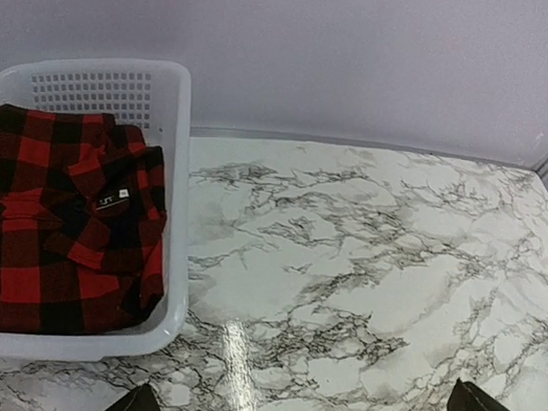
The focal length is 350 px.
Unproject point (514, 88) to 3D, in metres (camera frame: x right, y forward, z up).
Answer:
(0.431, 0.515, 0.222)

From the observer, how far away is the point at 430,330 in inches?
14.93

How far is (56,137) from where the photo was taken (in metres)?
0.36

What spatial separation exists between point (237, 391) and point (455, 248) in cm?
36.8

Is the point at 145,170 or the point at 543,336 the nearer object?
the point at 145,170

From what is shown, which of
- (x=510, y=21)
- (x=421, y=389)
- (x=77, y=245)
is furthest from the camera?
(x=510, y=21)

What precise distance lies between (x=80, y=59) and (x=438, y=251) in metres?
0.55

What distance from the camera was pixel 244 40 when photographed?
1.357 feet

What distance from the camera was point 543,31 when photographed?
41.5 centimetres

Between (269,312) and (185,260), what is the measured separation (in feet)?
0.44

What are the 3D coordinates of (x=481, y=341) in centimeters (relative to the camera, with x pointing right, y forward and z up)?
(27.1, 38.2, -17.6)

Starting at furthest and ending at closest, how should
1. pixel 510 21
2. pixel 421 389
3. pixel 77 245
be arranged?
pixel 510 21 > pixel 421 389 > pixel 77 245

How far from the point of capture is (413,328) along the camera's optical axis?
377mm

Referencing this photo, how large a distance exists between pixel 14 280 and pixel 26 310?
0.03m

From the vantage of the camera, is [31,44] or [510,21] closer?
[31,44]

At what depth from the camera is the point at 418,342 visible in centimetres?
36.6

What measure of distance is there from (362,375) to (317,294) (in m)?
0.10

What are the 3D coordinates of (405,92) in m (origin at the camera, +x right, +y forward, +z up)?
(0.204, 0.511, 0.181)

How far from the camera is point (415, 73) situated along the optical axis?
1.585 feet

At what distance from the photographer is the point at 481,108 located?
21.64 inches

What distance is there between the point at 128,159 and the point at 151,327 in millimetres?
196

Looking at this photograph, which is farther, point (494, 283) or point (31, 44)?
point (494, 283)

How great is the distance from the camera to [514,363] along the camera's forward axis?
0.37 m
